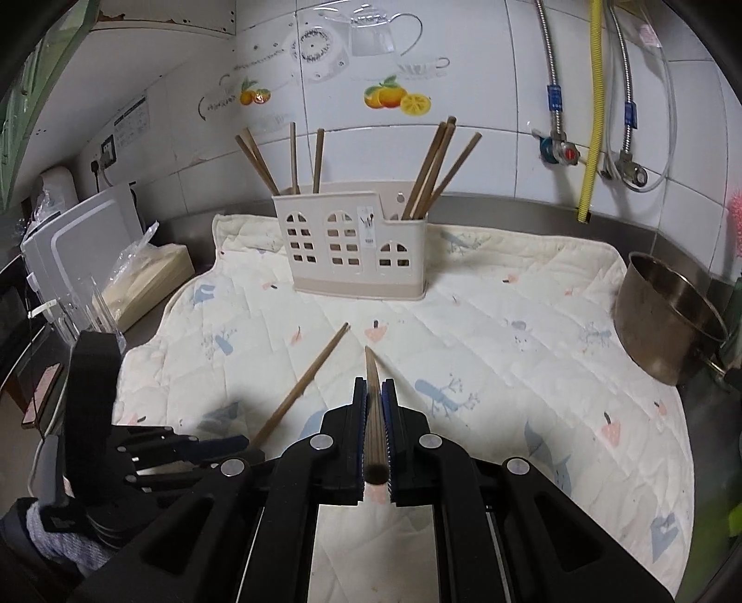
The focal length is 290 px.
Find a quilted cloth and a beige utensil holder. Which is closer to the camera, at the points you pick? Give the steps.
Quilted cloth: at (511, 356), depth: about 26.9 cm
Beige utensil holder: at (348, 243), depth: about 33.8 cm
Comparison: 26.9 < 33.8
Closer to the camera: quilted cloth
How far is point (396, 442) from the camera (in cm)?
8.1
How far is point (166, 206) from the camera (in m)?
0.521
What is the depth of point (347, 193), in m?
0.296
